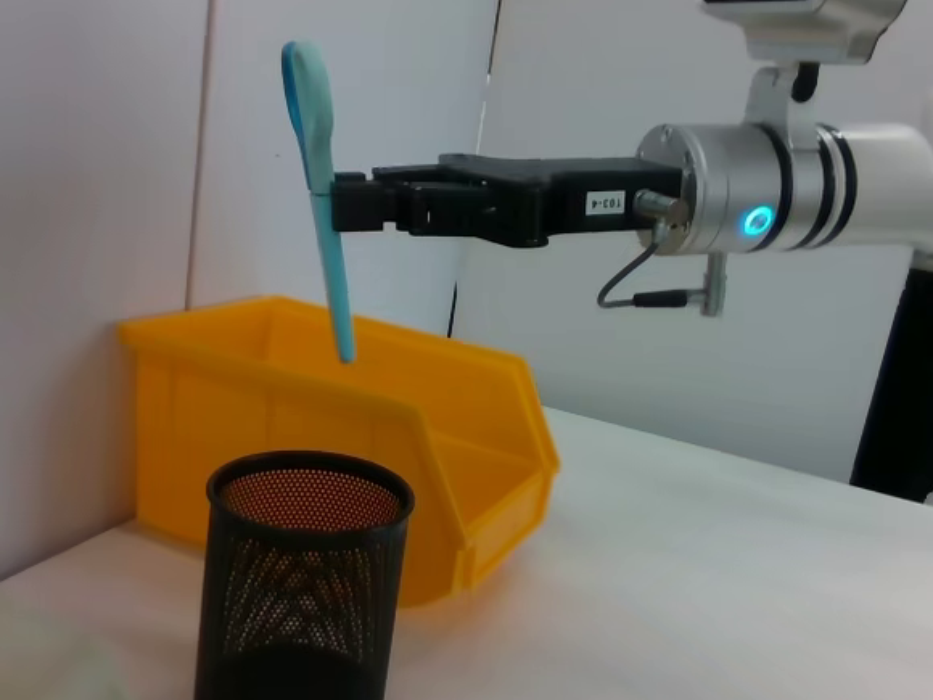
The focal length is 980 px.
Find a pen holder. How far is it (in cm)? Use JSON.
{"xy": [303, 605], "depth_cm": 37.3}
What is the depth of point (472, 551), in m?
0.482
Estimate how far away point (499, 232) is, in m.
0.423
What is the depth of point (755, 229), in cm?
45.3
